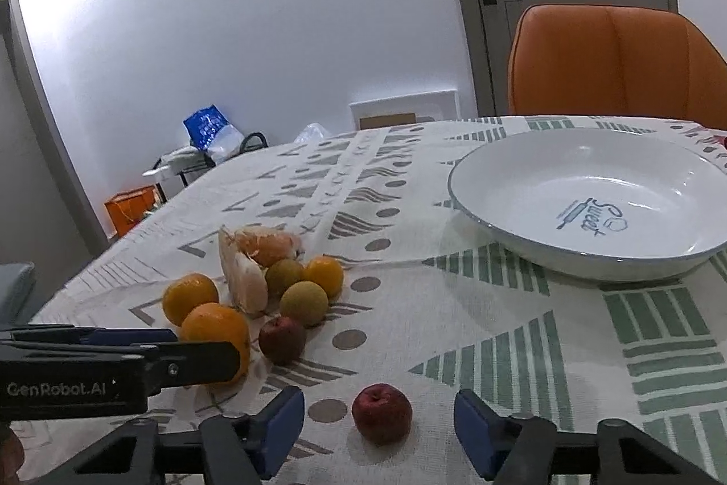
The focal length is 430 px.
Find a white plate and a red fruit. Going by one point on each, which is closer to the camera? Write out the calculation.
White plate: at (598, 204), depth ≈ 27.8 cm
Red fruit: at (383, 415), depth ≈ 16.5 cm
Comparison: 16.5 < 27.8
Answer: red fruit
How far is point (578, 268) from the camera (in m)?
0.20
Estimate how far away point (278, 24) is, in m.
1.55
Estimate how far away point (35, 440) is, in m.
0.20
